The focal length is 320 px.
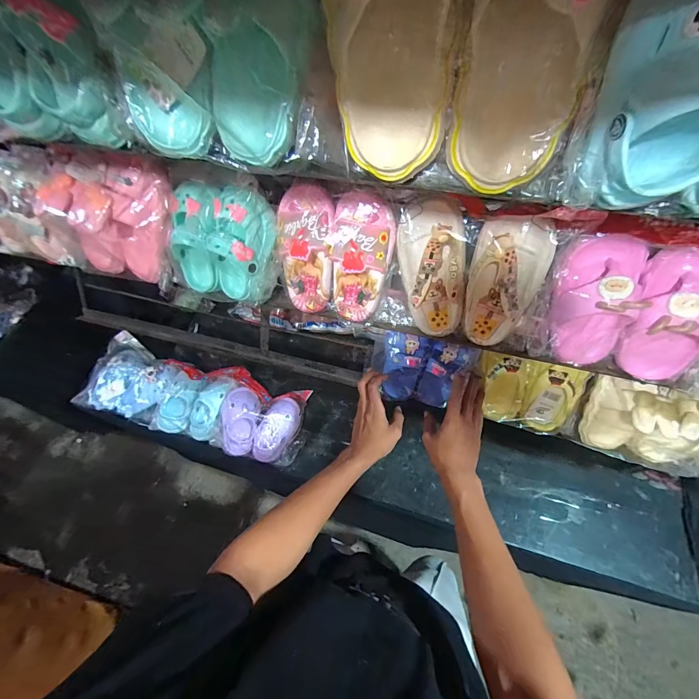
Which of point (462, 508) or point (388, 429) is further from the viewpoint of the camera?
point (388, 429)

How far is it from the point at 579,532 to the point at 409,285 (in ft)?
2.226

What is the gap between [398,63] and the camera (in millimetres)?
223

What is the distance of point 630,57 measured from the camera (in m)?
0.192

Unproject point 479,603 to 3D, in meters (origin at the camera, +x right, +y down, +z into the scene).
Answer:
(0.151, 0.295, 0.372)

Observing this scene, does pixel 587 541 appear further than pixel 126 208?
Yes

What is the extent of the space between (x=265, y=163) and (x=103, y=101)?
0.525 ft

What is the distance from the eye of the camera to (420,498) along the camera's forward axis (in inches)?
28.90

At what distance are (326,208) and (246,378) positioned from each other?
0.535 meters

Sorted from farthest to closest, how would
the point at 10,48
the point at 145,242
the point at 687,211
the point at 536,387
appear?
the point at 536,387 → the point at 145,242 → the point at 10,48 → the point at 687,211

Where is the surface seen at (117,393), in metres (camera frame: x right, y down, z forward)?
(-0.631, 0.120, 0.868)

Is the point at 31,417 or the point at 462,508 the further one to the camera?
the point at 31,417

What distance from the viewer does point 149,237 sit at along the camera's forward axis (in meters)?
0.499

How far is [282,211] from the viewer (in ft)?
1.533

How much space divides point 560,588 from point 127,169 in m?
1.691

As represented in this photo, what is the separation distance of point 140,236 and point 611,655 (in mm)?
1803

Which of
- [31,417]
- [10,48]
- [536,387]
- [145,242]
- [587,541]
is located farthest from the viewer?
[31,417]

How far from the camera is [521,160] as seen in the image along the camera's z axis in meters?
0.248

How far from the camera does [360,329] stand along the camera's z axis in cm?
93.2

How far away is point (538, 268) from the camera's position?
388 millimetres

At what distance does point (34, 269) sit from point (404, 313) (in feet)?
4.623

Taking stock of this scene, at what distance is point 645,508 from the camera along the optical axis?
0.703 metres

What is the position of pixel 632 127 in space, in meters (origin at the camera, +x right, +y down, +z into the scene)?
(0.177, -0.139, 0.201)
